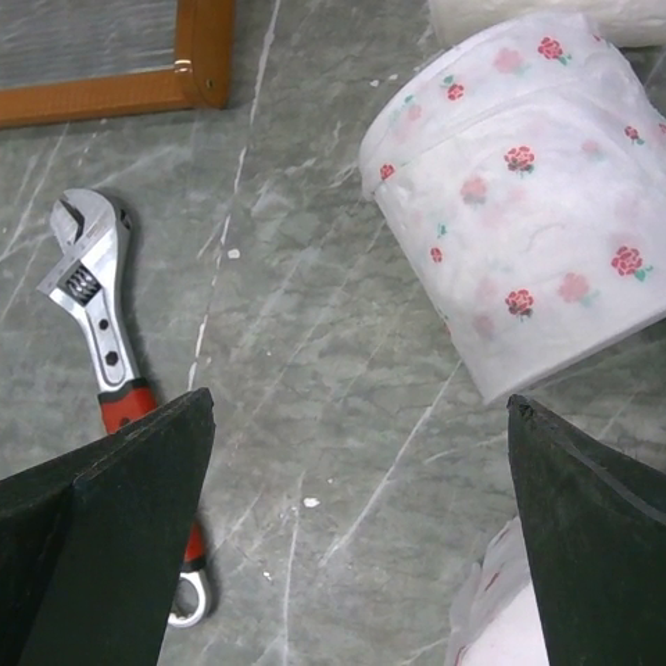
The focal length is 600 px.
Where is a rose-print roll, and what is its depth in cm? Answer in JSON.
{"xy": [533, 188], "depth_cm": 19.9}
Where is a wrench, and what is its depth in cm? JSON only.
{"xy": [88, 218], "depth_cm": 34.9}
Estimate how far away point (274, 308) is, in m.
0.331
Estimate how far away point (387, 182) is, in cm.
23.4
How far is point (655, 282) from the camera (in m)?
0.188
